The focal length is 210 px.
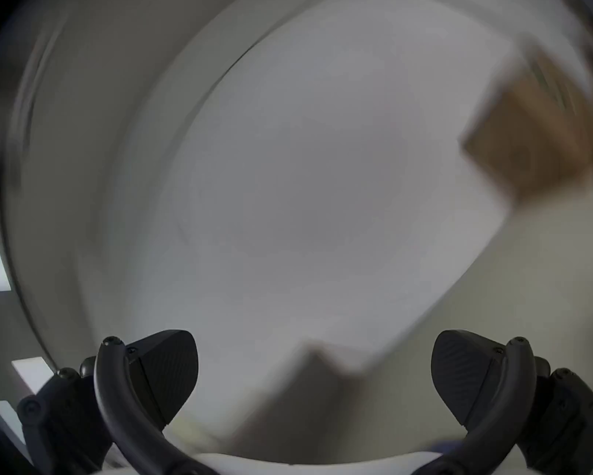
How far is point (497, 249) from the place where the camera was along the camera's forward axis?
0.637m

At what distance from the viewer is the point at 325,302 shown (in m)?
1.081

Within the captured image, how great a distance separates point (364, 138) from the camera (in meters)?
0.969

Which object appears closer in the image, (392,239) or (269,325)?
(392,239)

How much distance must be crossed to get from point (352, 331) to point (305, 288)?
0.369m

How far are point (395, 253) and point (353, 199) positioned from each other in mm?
354

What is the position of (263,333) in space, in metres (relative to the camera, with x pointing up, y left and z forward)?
(-0.559, 0.199, 1.136)

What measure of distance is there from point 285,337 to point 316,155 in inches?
40.13

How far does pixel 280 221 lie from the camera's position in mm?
1091

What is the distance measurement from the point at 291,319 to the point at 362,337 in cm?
42.3

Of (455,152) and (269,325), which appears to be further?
(269,325)

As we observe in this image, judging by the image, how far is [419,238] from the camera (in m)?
0.940

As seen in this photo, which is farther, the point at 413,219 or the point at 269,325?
the point at 269,325

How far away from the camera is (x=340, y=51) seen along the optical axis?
0.959 metres

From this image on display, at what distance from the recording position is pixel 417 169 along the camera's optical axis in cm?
90.7

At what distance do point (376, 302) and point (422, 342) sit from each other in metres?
0.330

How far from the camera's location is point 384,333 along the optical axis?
1043mm

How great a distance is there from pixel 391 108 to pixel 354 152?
343mm

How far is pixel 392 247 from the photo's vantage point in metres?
0.988

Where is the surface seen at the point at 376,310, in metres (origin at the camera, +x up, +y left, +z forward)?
(-0.403, -0.430, 1.044)

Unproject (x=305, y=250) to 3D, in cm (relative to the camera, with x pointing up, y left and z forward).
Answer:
(-6.9, -4.8, 107.4)
